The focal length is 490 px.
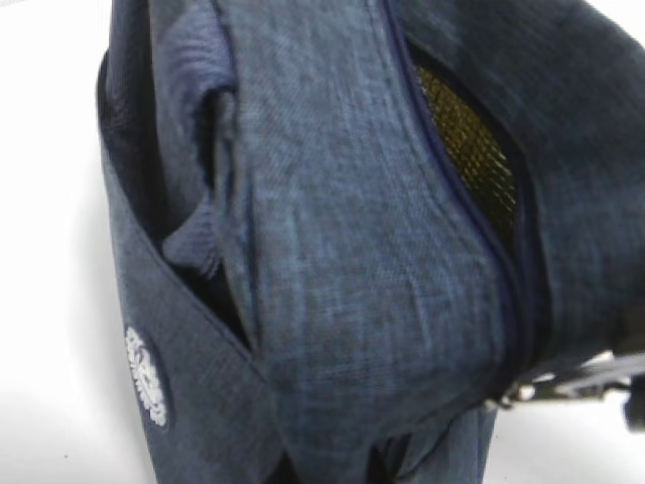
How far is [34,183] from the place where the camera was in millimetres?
304

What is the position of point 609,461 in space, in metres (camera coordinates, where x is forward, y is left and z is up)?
(0.246, -0.141, -0.116)

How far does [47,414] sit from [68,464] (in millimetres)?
26

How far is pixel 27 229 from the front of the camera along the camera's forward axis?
0.288 m

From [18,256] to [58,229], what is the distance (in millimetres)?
25

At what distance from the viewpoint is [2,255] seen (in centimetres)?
27.8

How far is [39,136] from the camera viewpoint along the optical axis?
1.057 feet

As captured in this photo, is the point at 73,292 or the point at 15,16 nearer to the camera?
the point at 73,292

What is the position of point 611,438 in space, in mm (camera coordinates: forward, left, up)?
(253, -146, -108)

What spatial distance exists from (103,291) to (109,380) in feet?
0.162

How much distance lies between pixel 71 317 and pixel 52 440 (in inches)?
2.42

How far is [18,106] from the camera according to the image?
334 millimetres

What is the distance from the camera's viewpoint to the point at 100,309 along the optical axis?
265 mm

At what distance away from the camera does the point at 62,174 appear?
12.16 inches

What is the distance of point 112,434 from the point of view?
230 millimetres

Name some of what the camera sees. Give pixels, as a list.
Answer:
- small round white logo [147,374]

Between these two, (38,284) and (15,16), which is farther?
(15,16)
